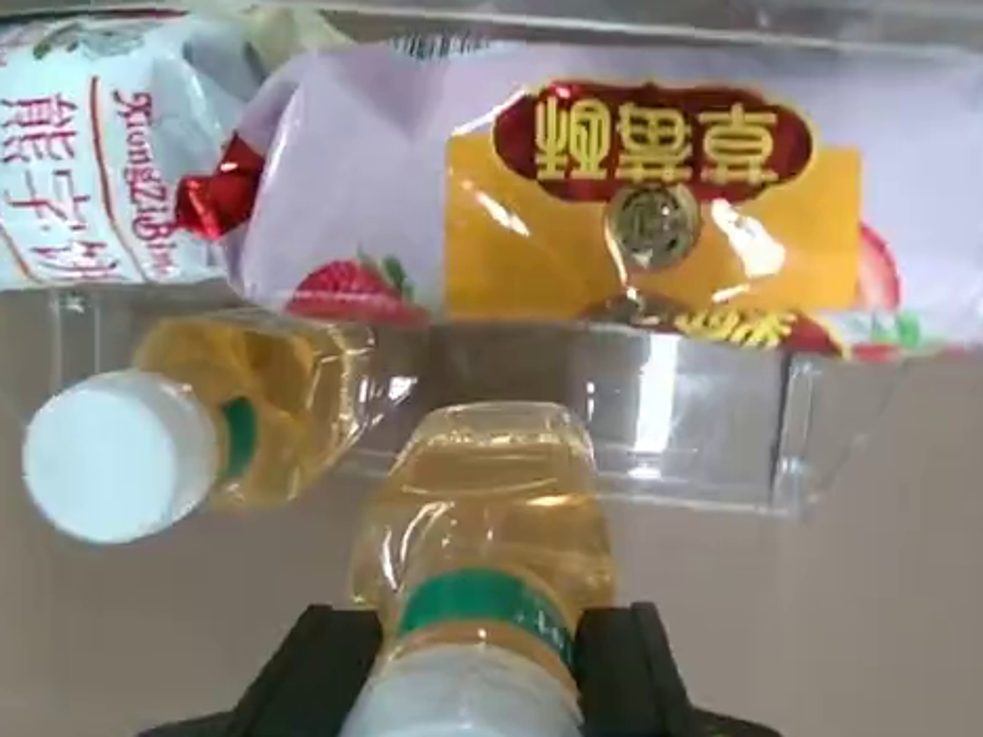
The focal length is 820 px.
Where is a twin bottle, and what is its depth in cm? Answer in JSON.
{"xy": [192, 441], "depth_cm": 19.8}
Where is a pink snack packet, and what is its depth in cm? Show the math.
Position in the image: (653, 209)
Edge pixels: (633, 325), (646, 49)
Size in the image = sqrt((646 - 633)^2 + (325 - 49)^2) = 276 px
Real size: about 5.6 cm
Distance = focal length * real size / size in the image = 820 * 5.6 / 276 = 16.6 cm
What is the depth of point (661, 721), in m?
0.106
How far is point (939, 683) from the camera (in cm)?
35.7
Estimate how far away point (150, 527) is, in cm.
19.4
